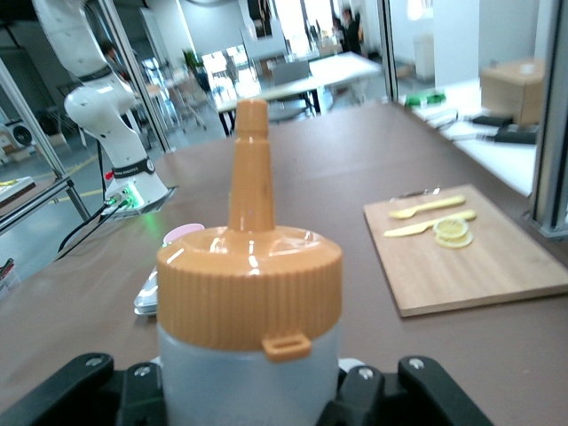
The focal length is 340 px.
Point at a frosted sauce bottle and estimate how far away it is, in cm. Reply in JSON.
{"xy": [249, 288], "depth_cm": 7.4}
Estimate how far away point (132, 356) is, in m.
0.561
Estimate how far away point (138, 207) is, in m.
1.116
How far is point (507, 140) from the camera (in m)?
0.945
